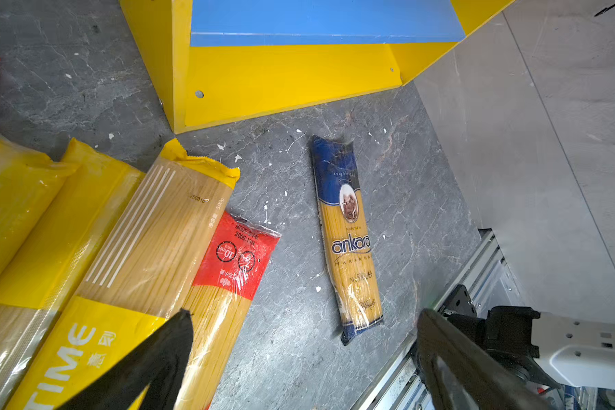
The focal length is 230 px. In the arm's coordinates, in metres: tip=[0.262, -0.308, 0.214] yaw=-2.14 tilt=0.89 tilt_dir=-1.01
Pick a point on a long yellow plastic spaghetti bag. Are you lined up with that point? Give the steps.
Long yellow plastic spaghetti bag: at (37, 284)
Going straight down, the gripper lands at: (225, 296)
Error right in the picture ≈ -0.142 m
Error up in the picture ≈ 0.014 m
Picture right, in the arm's axes = (cos(yaw), sin(yaw)) = (cos(-2.14), sin(-2.14)) = (-0.539, -0.842)
Picture up, in the arm's axes = (-sin(yaw), cos(yaw)) = (0.842, -0.539)
Move = error right × picture right + error up × picture up = -0.142 × (-0.539, -0.842) + 0.014 × (0.842, -0.539) = (0.088, 0.112) m
New position = tip + move = (0.262, -0.308) + (0.088, 0.112) = (0.350, -0.196) m
Length of the move = √(0.088² + 0.112²) = 0.142 m
Lined up (within 0.02 m)? 0.142 ≥ 0.02, so no
